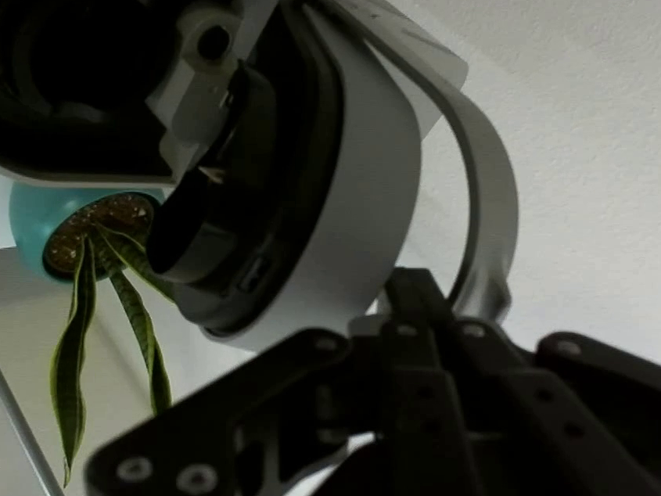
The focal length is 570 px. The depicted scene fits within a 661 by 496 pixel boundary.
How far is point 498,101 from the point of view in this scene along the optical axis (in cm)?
60.6

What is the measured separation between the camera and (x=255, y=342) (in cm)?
17.6

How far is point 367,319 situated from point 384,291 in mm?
15

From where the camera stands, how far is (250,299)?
174 mm

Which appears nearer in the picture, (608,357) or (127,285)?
(608,357)

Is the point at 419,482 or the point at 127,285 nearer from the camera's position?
the point at 419,482

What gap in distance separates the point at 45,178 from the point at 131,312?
0.982ft

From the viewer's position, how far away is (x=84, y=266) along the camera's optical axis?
541mm

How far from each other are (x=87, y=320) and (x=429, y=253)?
378 mm

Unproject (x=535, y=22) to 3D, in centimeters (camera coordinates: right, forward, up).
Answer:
(20.1, 57.1, 22.2)

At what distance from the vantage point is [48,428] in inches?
41.38

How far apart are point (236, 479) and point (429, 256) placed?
60.2cm

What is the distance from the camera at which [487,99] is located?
613mm

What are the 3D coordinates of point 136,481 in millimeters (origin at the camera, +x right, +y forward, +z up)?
(-28, 82, -34)

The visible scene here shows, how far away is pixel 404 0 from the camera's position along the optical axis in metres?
0.64

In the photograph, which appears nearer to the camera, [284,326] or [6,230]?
[284,326]

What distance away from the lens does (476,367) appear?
116 mm

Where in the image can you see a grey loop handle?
(483, 192)
